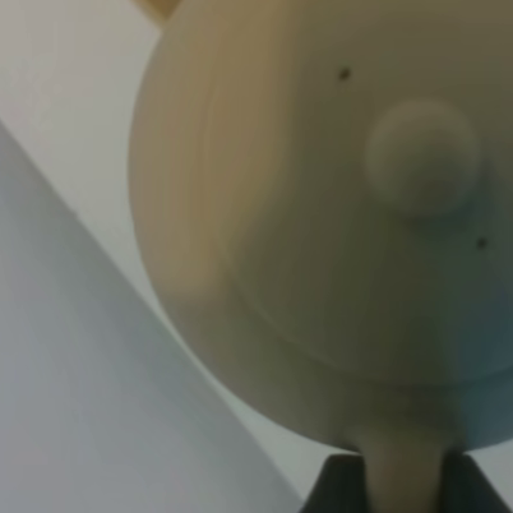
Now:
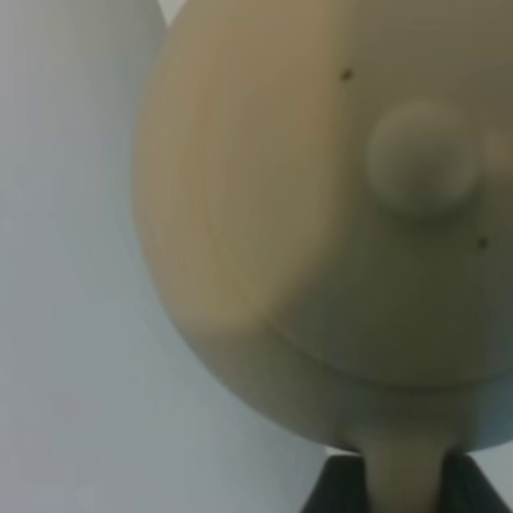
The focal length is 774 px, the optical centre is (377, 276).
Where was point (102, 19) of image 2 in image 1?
[13, 190]
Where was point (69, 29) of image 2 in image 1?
out of view
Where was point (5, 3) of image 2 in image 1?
out of view
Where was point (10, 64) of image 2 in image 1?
out of view
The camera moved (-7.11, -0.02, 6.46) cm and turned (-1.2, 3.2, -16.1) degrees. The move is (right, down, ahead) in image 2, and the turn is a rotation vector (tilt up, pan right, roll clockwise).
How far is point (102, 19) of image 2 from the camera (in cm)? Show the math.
In image 1: (13, 190)
Lens distortion: small
With the camera's turn undone = (13, 190) rotated by (1.2, -3.2, 16.1) degrees = (0, 64)
Shift in x = 0 - 102 = -102 px
Pixels from centre = 0 - 377 = -377 px
Depth = (focal length * move right - pixels from centre * move ahead) / shift = (774 * (-7.11) - (-377) * 6.46) / (-102) = (-5503.14 - (-2435.42)) / (-102) = -3067.72 / (-102) = 30.1 cm
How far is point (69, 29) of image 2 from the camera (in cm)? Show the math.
In image 1: out of view, so can't triangulate
Depth ~ 30.4 cm
